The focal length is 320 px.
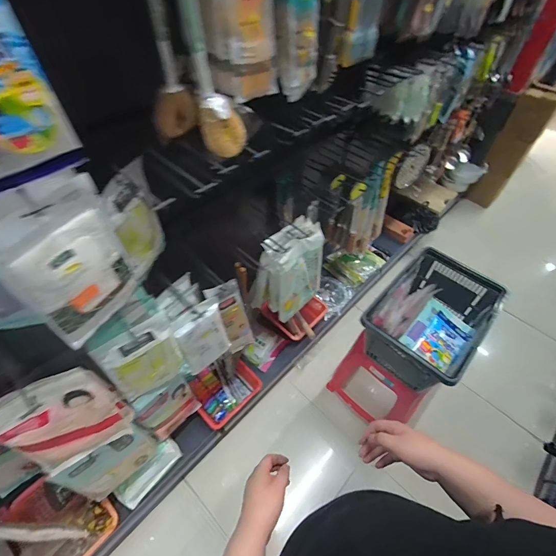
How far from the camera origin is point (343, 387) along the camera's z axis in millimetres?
1430

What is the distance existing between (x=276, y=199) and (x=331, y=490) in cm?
131.2

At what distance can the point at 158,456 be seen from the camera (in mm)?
1145

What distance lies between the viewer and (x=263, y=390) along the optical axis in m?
1.418

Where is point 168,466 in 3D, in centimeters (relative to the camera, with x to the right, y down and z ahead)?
(-39.5, 67.8, 117.8)

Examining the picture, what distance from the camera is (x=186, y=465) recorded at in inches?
49.08

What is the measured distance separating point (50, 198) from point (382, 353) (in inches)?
41.19

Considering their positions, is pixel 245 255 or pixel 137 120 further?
pixel 245 255

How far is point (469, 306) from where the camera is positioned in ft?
3.837

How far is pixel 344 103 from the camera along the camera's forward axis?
0.750 m

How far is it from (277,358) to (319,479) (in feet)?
1.980

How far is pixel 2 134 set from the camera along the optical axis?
364 millimetres

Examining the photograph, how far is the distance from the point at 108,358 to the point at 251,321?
88.1 cm

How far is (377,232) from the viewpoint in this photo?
1564 millimetres

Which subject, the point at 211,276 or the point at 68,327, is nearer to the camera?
the point at 68,327

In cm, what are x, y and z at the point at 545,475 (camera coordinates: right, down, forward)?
(99.9, 73.8, 119.5)

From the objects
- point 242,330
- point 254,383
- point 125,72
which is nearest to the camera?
point 125,72

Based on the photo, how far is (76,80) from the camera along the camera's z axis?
542 millimetres

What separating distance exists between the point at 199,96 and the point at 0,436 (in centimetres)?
72.5

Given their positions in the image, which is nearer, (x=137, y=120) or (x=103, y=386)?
(x=137, y=120)

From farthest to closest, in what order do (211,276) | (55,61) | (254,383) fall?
(254,383), (211,276), (55,61)

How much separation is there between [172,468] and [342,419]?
2.422ft

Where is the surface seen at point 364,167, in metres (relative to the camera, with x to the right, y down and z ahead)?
(0.337, -0.428, 1.231)
